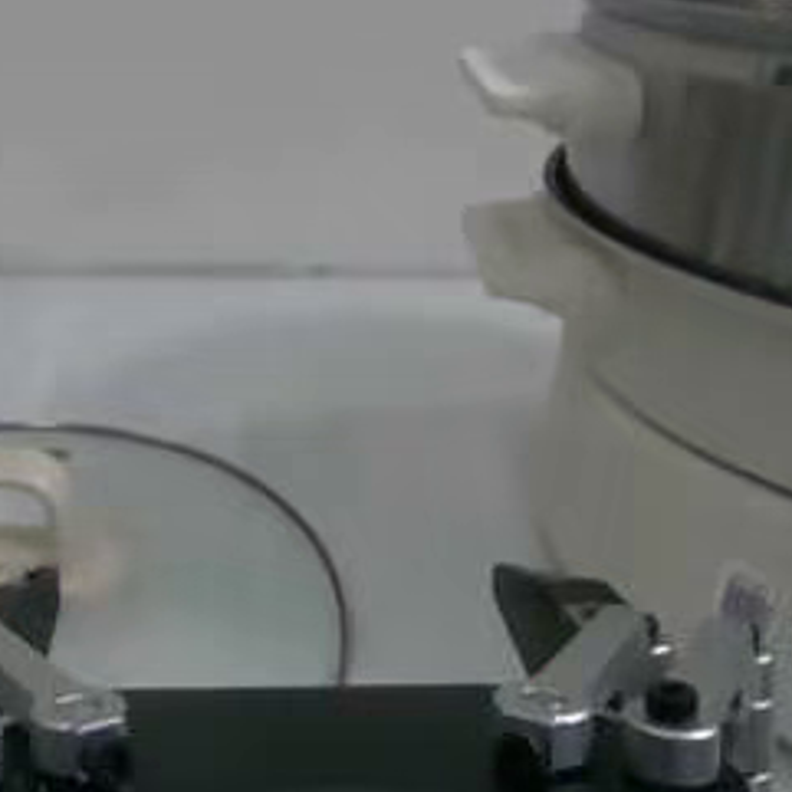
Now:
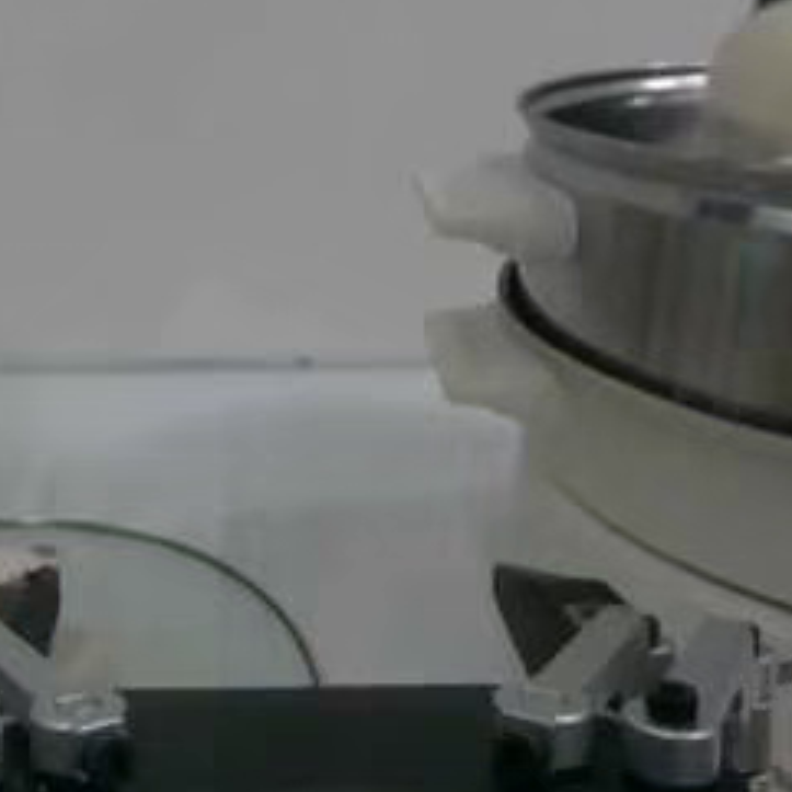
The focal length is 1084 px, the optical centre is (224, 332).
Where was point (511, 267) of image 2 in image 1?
[558, 156]
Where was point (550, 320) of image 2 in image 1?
[602, 209]
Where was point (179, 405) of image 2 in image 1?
[192, 310]
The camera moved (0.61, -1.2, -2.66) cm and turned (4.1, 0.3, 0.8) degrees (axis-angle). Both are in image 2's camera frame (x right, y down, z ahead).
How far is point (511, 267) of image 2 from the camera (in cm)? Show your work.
In image 1: (558, 156)
Lens distortion: small
Without the rotation = (558, 156) rotated by (-4.1, -0.3, -0.8) degrees = (547, 231)
Parallax in x = 547 - 511 = 36 px
Pixels from centre = 547 - 224 = 323 px
Depth = (focal length * move right - pixels from centre * move ahead) / parallax = (1084 * 0.61 - 323 * (-2.66)) / 36 = (661.24 - (-859.18)) / 36 = 1520.42 / 36 = 42.2 cm
